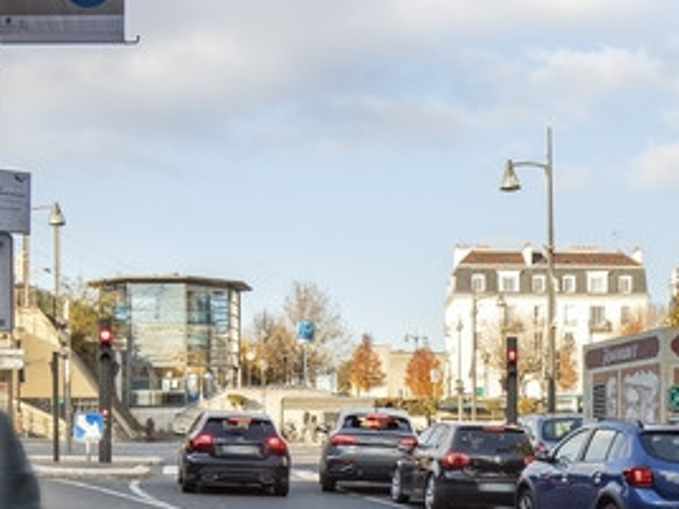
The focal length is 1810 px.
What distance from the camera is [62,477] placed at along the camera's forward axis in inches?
1371

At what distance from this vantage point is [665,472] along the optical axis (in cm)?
1984

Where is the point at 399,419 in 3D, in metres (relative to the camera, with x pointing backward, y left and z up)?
(-33.39, -1.10, -3.02)

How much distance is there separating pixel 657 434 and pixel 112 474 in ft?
57.9

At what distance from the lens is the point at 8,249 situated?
11.0m

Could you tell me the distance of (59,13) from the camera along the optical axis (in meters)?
10.6

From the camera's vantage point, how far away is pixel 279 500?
2942cm

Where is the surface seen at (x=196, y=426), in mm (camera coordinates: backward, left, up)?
(-30585, 2388, -2875)

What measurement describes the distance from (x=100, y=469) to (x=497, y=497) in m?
12.1

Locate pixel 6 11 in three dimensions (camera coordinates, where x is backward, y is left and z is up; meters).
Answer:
(-10.62, 1.94, 1.42)

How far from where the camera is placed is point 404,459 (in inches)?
1170

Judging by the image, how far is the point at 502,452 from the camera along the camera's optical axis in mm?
27150

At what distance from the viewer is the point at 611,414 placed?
1414 inches

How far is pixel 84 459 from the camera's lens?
42.2 meters
